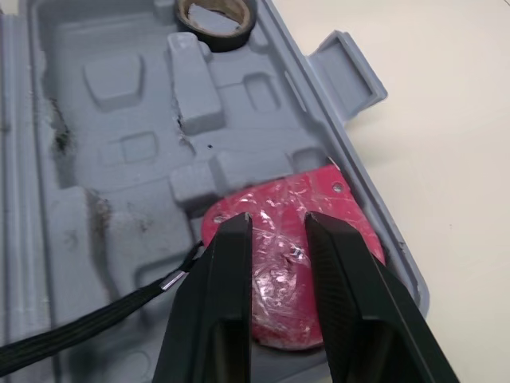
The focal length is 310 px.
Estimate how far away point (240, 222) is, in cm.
9.2
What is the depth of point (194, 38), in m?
0.149
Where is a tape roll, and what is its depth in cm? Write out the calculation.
Location: (215, 40)
Opposite edges: (181, 26), (254, 26)
Size in the image = 254 - 181 = 73 px
Real size: about 3.7 cm
Distance = focal length * real size / size in the image = 310 * 3.7 / 73 = 15.7 cm
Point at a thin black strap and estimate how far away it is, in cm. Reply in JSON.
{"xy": [27, 351], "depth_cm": 8.1}
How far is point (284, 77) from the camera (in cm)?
15.0
